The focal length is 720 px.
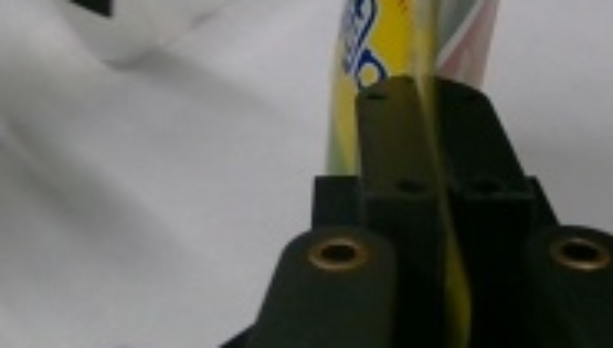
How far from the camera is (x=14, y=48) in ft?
1.382

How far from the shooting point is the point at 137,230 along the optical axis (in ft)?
0.950

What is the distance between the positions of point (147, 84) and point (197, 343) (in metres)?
0.155

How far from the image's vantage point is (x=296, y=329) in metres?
0.062

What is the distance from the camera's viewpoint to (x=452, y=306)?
7.9 cm

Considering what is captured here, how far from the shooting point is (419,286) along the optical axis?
0.079m

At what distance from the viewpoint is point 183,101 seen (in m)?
0.341

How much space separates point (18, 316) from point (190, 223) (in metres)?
0.069

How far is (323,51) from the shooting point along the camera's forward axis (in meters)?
0.338

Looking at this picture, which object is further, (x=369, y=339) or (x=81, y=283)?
(x=81, y=283)

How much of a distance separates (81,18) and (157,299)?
161 millimetres

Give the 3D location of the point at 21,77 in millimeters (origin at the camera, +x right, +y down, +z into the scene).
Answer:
(-153, -53, 395)

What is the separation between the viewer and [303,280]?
68mm

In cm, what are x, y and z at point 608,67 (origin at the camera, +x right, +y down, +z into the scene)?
(12.1, -4.2, 27.7)

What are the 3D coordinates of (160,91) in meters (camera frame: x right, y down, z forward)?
(-0.070, -0.041, 0.350)

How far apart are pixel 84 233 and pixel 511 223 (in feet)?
0.807

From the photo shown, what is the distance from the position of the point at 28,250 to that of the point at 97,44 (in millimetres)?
115

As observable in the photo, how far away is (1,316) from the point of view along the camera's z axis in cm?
27.9

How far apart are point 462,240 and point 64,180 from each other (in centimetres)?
27.3
